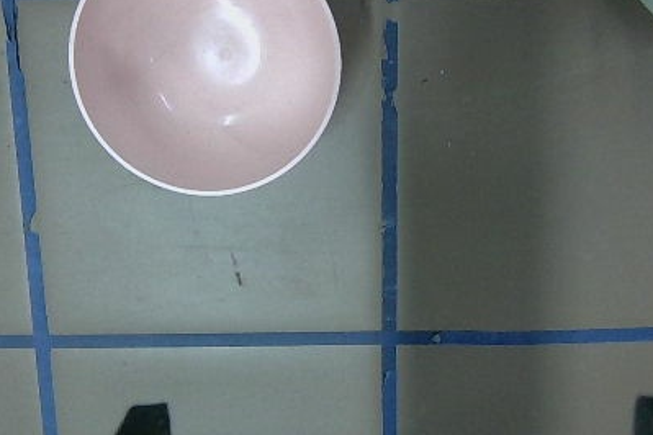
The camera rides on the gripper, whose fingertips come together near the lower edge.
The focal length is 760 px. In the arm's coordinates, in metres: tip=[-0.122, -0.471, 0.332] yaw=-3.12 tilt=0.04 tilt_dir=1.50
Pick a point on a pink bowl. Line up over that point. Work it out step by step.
Pink bowl: at (205, 49)
Spot straight below the gripper: (362, 156)
Gap right in the image: about -0.097 m
Gap up in the image: about 0.072 m
Image right, in the arm's axes = (cos(yaw), sin(yaw)) = (cos(-3.12), sin(-3.12)) = (-1.000, -0.022)
Image up, in the arm's axes = (-sin(yaw), cos(yaw)) = (0.022, -1.000)
Move = gap right * image right + gap up * image up = -0.097 * (-1.000, -0.022) + 0.072 * (0.022, -1.000) = (0.099, -0.070) m
New position = tip + move = (-0.122, -0.471) + (0.099, -0.070) = (-0.023, -0.541) m
Distance to move = sqrt(0.099^2 + (-0.070)^2) = 0.121 m
Lined up before moving (within 0.02 m)? 0.121 >= 0.02, so no
